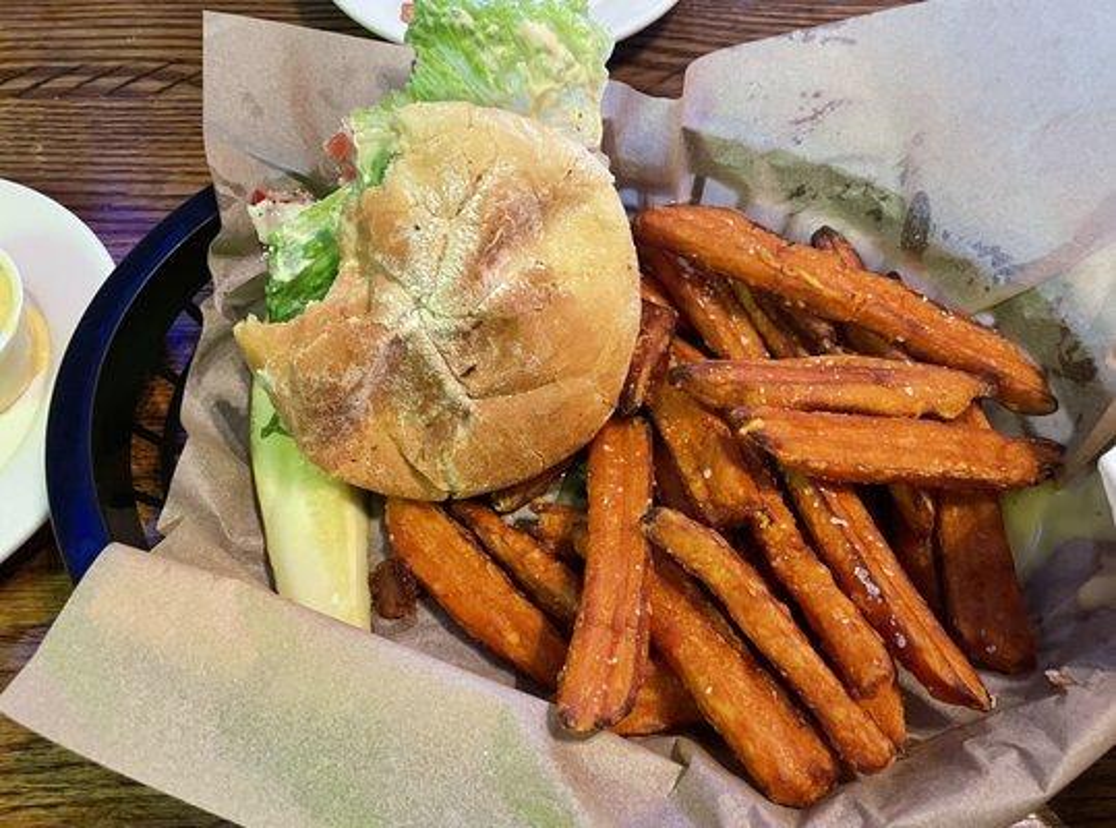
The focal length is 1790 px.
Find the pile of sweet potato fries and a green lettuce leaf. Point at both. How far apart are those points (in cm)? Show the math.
Pile of sweet potato fries: pixel (760, 516), depth ≈ 47.1 cm
Green lettuce leaf: pixel (303, 257), depth ≈ 51.6 cm
Difference across the image ≈ 14.5 cm
Depth difference = 51.6 - 47.1 = 4.5 cm
Total distance = √(difference across the image² + depth difference²) = √(14.5² + 4.5²) = 15.2 cm
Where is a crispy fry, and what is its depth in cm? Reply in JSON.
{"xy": [845, 297], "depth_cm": 49.4}
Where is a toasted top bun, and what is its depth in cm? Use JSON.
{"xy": [460, 311], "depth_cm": 48.0}
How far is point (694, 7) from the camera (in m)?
0.658
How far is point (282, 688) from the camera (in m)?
0.449
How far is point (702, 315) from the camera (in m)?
0.513
